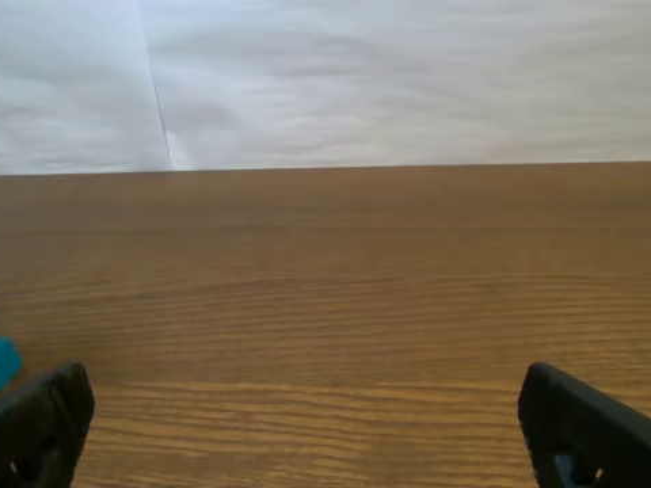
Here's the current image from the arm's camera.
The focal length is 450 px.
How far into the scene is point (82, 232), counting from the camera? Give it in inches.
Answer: 19.5 inches
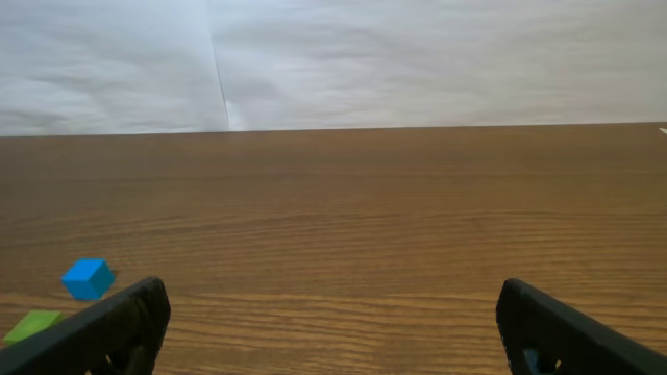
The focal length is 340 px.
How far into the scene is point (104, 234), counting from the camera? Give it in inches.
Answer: 15.8 inches
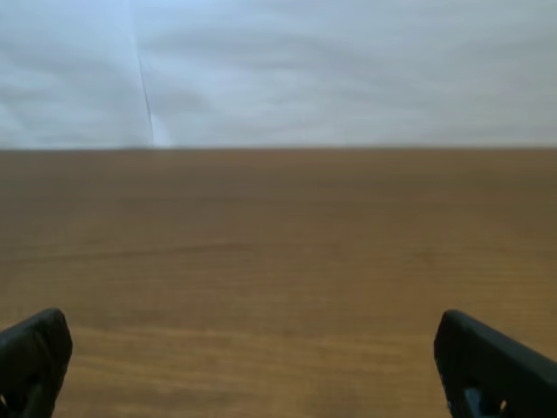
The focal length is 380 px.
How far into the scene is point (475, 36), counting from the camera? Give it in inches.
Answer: 21.3 inches
